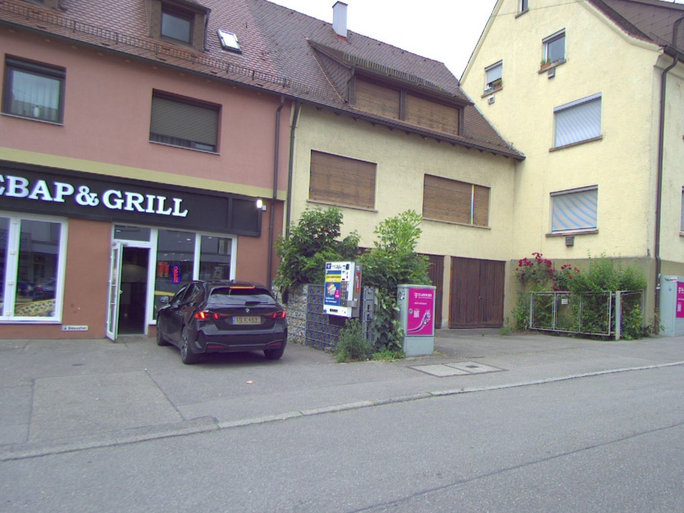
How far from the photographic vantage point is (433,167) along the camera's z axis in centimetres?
1646

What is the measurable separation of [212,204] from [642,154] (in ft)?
40.9

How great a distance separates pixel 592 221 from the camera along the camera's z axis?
50.8 feet

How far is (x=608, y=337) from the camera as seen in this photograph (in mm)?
13140

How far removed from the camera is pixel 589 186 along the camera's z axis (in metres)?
15.7

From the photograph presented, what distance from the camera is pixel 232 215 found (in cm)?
1288

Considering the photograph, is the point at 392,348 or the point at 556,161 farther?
the point at 556,161

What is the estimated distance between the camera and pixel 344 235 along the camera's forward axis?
14613mm

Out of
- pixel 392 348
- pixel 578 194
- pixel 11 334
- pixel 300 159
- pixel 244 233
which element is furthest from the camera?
pixel 578 194

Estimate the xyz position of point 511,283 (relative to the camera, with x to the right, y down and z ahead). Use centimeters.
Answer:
(636, 97, 1796)

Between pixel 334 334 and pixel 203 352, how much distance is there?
269cm

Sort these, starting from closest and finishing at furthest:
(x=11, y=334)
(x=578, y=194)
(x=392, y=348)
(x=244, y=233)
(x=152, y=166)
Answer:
(x=392, y=348)
(x=11, y=334)
(x=152, y=166)
(x=244, y=233)
(x=578, y=194)

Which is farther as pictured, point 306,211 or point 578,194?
point 578,194

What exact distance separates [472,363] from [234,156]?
26.3 ft

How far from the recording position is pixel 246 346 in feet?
26.7

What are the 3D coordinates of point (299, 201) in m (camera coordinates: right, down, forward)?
(-1.24, -1.53, 13.94)

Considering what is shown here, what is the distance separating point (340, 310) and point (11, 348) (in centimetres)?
639

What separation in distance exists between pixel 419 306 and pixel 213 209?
6190mm

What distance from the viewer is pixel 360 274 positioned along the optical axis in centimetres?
971

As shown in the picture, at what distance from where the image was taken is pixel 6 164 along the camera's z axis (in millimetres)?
10356

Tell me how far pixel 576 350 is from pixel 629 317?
160 inches

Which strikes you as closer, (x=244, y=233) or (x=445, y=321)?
(x=244, y=233)

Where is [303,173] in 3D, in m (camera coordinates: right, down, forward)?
(-1.14, -2.31, 13.99)
